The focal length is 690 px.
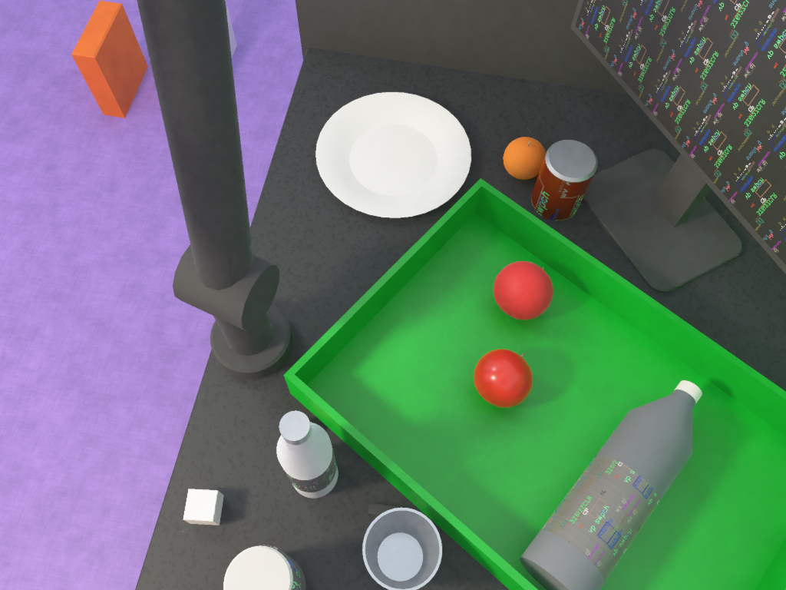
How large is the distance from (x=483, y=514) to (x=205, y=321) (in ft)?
3.454

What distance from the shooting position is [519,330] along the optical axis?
969mm

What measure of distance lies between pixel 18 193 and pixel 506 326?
151.7 centimetres

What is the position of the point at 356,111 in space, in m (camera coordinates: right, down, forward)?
(-0.059, -0.298, 1.119)

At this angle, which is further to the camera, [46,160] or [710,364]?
[46,160]

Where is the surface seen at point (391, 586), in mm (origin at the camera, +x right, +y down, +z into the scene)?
(-2, 316, 745)

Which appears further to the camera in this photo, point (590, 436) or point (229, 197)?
point (590, 436)

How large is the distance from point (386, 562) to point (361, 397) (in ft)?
0.688

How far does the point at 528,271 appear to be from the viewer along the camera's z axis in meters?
0.919

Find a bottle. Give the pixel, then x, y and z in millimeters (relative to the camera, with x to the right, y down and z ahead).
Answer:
[615,495], at (254, 229, 785)

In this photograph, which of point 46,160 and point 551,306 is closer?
point 551,306

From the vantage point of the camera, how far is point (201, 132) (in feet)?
1.869

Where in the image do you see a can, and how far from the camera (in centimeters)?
(563,180), 95.8 centimeters

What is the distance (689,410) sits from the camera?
2.811 feet

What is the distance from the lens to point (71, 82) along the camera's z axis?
6.702ft

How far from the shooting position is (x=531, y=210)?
1061 mm

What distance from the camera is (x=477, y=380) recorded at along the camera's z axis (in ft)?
2.894

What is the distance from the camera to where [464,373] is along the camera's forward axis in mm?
939

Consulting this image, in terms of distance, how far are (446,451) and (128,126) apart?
1527 millimetres
